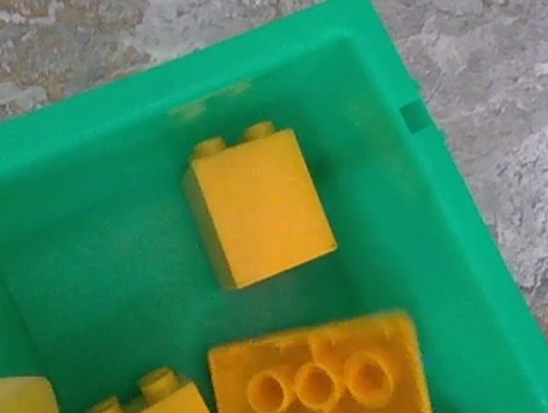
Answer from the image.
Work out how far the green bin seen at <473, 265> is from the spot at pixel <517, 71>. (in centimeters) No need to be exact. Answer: 13
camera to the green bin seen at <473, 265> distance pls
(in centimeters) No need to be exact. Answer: 16
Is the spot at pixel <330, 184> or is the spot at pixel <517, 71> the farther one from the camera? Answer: spot at pixel <517, 71>
